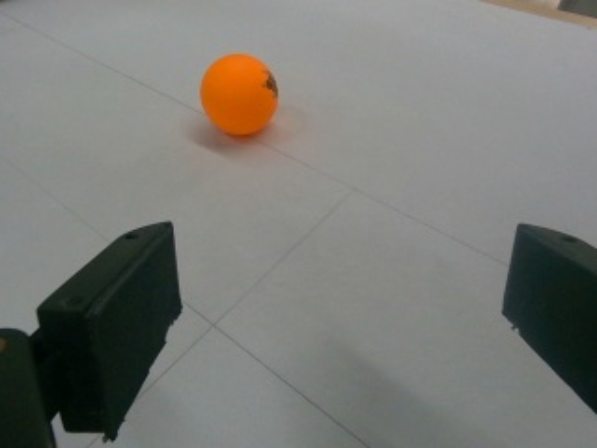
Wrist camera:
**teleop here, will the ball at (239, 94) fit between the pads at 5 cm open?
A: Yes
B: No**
A

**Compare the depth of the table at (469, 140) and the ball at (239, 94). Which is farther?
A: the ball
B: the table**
B

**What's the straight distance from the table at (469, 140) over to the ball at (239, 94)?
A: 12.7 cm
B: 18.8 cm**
A

